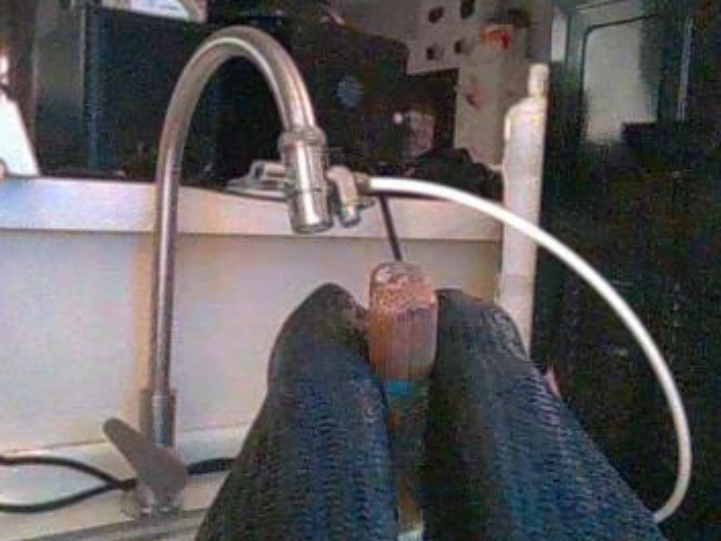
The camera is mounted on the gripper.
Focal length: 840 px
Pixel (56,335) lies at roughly 58 cm from the camera.
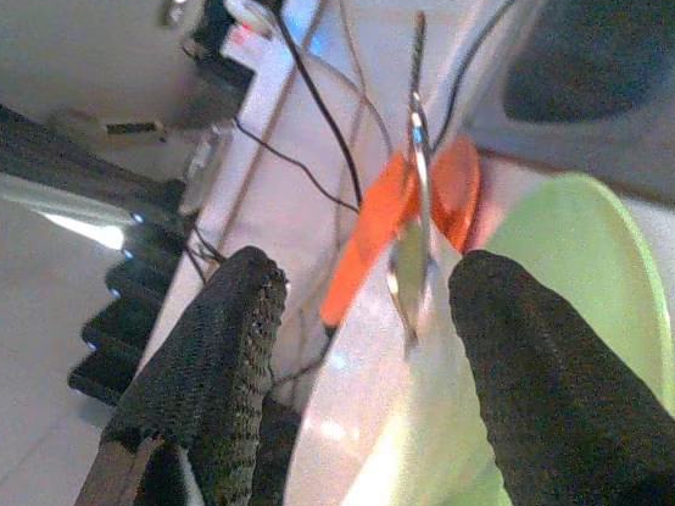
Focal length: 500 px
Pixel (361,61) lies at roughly 57 cm from the camera.
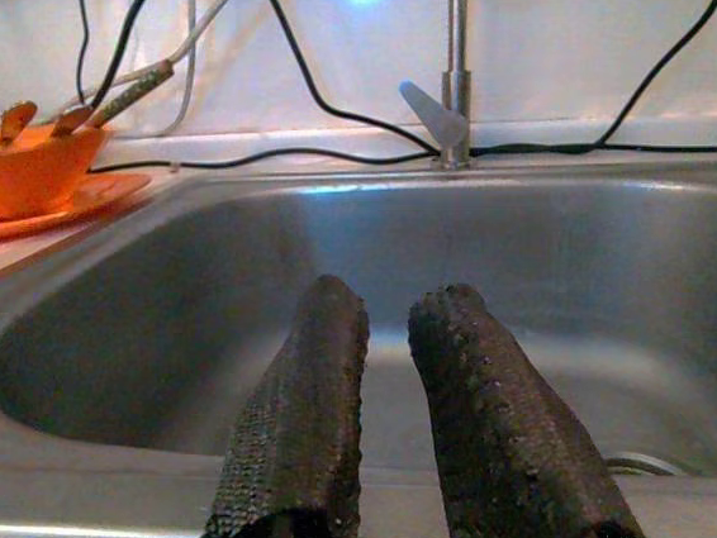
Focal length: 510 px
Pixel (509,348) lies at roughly 8 cm from the camera.
